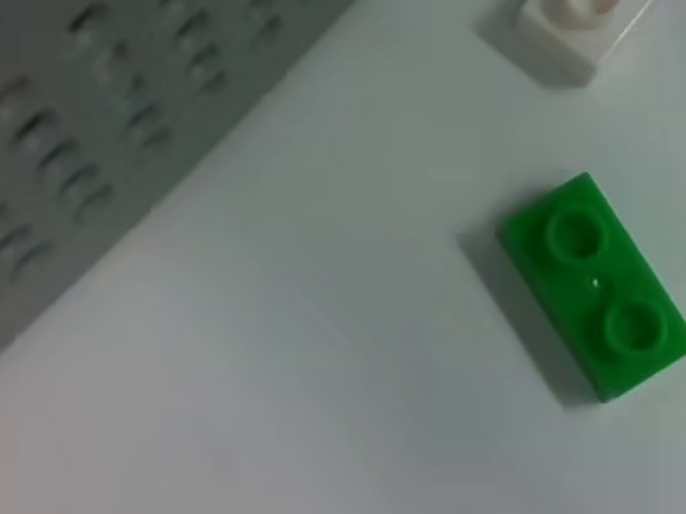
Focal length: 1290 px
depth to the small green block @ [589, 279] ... 0.19 meters
